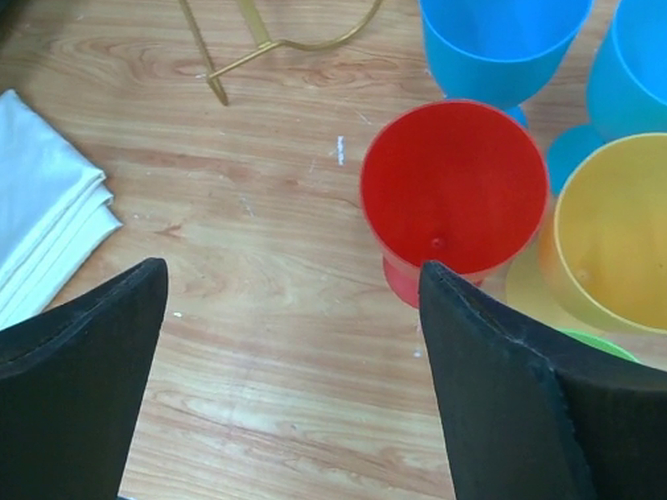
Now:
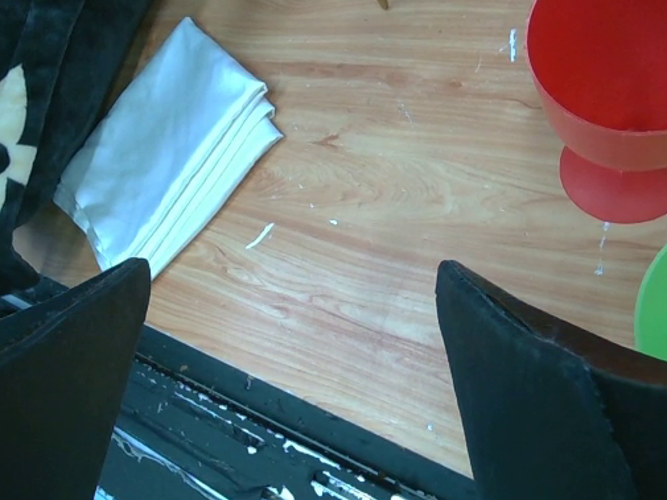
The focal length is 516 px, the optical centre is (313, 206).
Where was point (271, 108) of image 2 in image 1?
[109, 196]
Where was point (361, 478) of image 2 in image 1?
out of view
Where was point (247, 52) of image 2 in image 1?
[82, 133]
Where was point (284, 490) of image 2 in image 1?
out of view
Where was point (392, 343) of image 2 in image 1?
[240, 435]
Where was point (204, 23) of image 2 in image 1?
[30, 97]
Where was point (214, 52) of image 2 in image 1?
[44, 132]
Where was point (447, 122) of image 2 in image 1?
[285, 217]
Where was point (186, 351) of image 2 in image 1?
hidden
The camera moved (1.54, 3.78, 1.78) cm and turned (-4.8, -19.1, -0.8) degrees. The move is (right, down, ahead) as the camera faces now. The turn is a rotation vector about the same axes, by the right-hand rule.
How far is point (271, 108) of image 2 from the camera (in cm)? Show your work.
Same point in image 1: (109, 196)
Lens distortion: small
Corrected for the turn = (109, 196) rotated by (4.8, 19.1, 0.8) degrees = (291, 153)
Shift in y = 153 - 108 = 45 px
Pixels from centre = 153 - 206 = -53 px
Depth = (focal length * move down - pixels from centre * move ahead) / shift = (516 * 3.78 - (-53) * 1.78) / 45 = (1950.48 - (-94.34)) / 45 = 2044.82 / 45 = 45.4 cm
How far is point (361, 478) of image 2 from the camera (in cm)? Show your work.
Same point in image 1: out of view, so can't triangulate
Depth: about 35.4 cm
